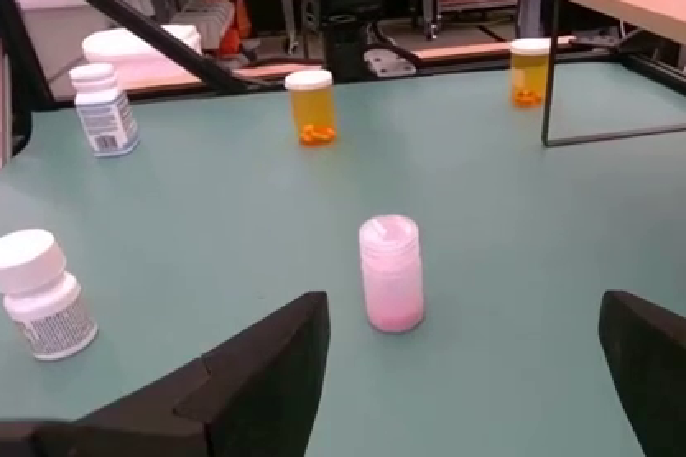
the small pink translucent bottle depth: 28.1 centimeters
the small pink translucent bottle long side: 6.7 centimeters
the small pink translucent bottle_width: 3.2 centimeters
